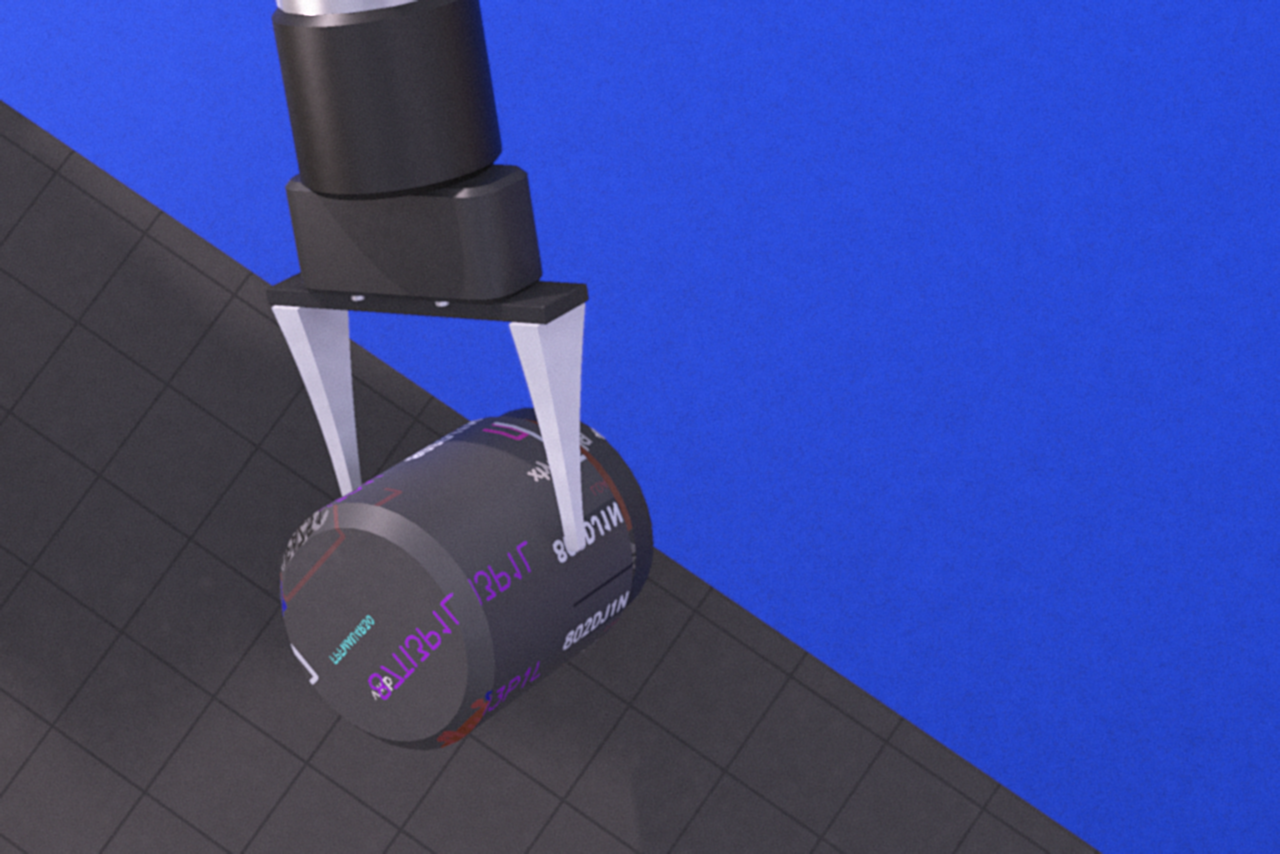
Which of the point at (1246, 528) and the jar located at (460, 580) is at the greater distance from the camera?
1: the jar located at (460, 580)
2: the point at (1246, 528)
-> 2: the point at (1246, 528)
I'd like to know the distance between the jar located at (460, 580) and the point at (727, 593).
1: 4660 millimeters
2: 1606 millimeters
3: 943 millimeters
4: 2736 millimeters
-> 3: 943 millimeters
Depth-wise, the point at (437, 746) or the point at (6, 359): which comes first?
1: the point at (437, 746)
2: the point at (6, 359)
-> 1: the point at (437, 746)
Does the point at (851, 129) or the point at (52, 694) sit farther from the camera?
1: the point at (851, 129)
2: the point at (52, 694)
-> 1: the point at (851, 129)
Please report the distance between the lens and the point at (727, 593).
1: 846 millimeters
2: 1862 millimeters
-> 2: 1862 millimeters
